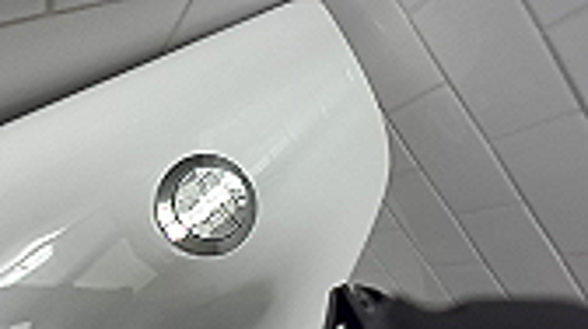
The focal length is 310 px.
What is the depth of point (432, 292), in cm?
47.8
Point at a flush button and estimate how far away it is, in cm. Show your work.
Location: (204, 204)
Endpoints: (155, 204), (253, 204)
Size in pixels = 253 − 155 = 98 px
Physical size ≈ 5.5 cm
Depth = focal length × physical size / size in pixels = 310 × 5.5 / 98 = 17.4 cm
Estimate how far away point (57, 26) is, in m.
0.13
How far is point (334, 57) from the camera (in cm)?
29.5
